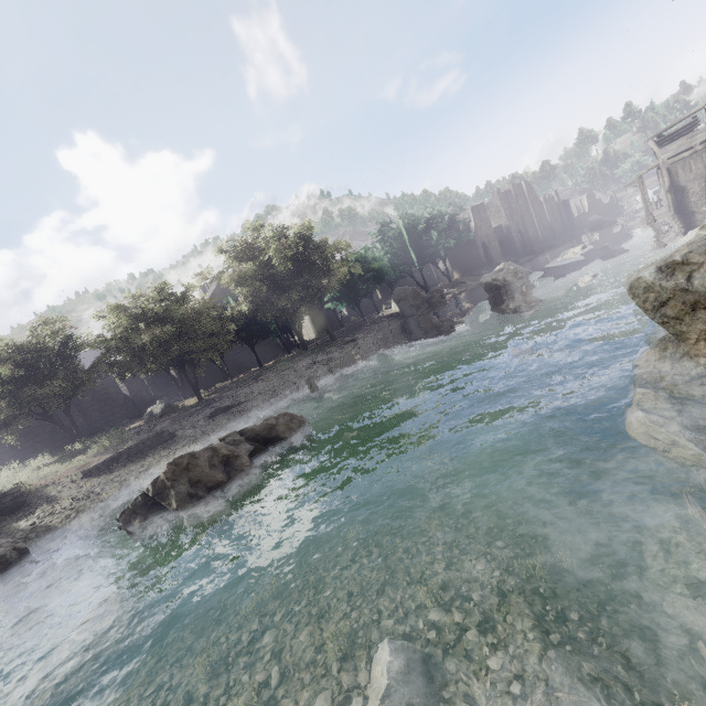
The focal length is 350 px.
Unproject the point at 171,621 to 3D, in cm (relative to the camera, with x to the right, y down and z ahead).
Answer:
(-371, 550, 722)

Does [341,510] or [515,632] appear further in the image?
[341,510]

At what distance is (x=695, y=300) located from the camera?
20.5 ft

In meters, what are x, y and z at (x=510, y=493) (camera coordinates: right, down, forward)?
(3.12, 2.79, 7.00)

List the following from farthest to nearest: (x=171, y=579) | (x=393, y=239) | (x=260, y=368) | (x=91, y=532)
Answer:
(x=393, y=239) > (x=260, y=368) > (x=91, y=532) > (x=171, y=579)

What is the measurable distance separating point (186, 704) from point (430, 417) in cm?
946

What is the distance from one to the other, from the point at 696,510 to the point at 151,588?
11.0 metres

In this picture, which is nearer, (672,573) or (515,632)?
(515,632)

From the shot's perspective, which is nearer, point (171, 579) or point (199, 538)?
point (171, 579)

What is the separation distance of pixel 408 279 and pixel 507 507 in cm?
6266

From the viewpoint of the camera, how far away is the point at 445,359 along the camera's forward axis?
19.8 metres

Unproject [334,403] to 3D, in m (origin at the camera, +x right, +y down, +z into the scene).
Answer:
(-0.94, 2.59, 18.23)

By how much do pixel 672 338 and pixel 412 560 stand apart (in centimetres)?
701

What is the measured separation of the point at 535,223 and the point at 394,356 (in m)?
59.9

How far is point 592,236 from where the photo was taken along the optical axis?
6106cm

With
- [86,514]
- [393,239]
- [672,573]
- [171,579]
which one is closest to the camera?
[672,573]

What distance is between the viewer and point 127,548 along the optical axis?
10.9 meters

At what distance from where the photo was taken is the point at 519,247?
6322 centimetres

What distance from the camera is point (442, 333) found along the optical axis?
26.8 m

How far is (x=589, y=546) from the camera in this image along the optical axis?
561 cm

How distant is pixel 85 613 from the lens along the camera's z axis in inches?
295

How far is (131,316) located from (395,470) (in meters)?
19.8

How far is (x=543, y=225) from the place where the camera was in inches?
2717
